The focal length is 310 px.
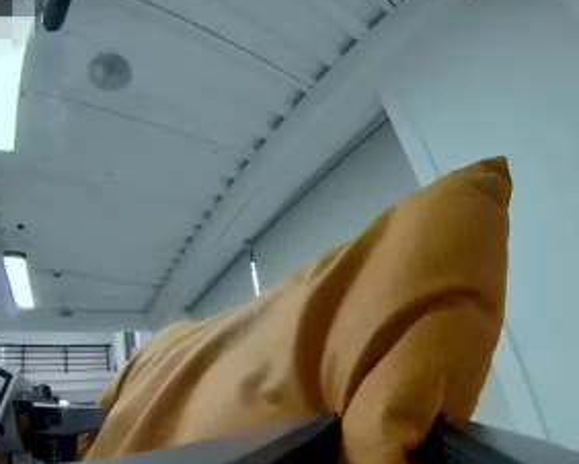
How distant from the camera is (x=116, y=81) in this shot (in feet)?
4.407

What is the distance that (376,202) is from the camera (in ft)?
5.910

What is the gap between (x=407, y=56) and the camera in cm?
155.8

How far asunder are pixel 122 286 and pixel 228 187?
7.567 ft

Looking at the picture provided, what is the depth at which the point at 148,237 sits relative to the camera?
3.218m

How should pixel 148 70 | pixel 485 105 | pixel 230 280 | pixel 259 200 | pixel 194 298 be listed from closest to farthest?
pixel 485 105 → pixel 148 70 → pixel 259 200 → pixel 230 280 → pixel 194 298

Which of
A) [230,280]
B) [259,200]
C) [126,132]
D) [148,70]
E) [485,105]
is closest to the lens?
[485,105]

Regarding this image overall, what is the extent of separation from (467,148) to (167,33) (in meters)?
1.667

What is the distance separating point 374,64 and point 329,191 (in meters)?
0.896

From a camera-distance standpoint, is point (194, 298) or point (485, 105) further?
point (194, 298)

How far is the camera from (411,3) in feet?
4.786

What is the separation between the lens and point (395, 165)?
1.732 m

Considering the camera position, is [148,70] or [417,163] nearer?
[417,163]

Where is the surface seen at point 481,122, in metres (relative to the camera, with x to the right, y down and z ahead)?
(0.803, -0.502, 1.133)

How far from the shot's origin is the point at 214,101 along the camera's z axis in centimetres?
203.6

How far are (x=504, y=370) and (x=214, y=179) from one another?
2.491 m

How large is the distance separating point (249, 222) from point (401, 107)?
5.526ft

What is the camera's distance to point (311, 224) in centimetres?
229.0

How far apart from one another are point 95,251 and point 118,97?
1.954 meters

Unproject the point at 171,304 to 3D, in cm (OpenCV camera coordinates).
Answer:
(-153.0, 90.0, 395.9)

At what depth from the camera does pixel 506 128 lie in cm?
103.3

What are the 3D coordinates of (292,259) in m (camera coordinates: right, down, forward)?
(0.019, 0.212, 2.397)

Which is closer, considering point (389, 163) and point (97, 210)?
point (389, 163)
